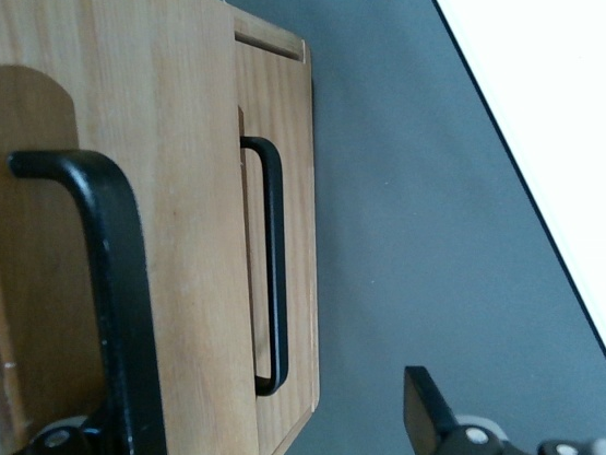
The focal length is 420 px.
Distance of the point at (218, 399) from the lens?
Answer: 20.0 cm
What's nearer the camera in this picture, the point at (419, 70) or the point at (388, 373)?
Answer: the point at (419, 70)
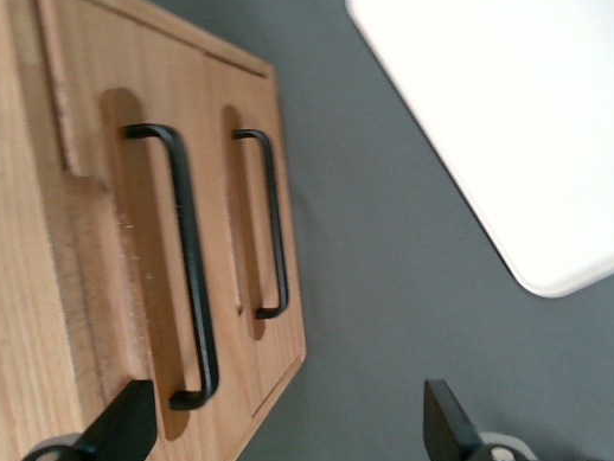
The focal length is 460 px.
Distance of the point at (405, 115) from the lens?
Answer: 47.9 cm
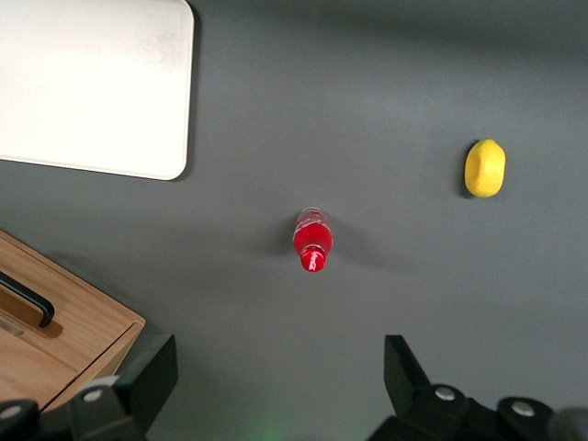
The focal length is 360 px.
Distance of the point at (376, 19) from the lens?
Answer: 51.3 cm
